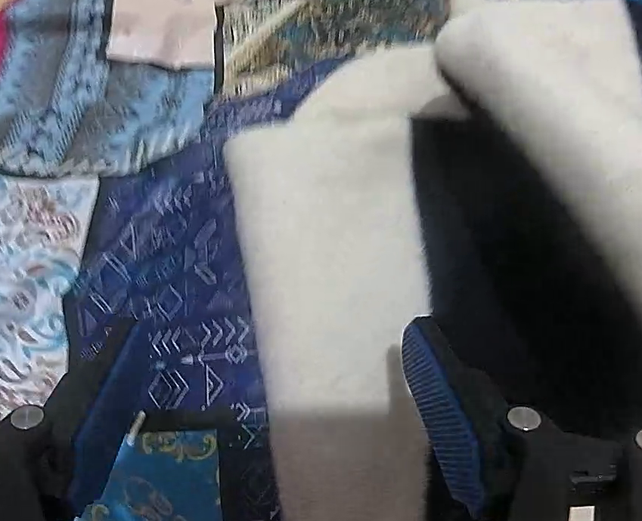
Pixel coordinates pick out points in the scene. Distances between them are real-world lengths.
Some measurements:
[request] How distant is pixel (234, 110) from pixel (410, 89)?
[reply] 8.7 cm
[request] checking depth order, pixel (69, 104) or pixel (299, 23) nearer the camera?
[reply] pixel (69, 104)
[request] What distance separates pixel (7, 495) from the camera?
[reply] 5.2 cm
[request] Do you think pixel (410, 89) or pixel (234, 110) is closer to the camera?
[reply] pixel (410, 89)
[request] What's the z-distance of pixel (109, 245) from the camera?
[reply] 20.1 cm
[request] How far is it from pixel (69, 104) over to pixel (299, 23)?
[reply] 18.0 cm
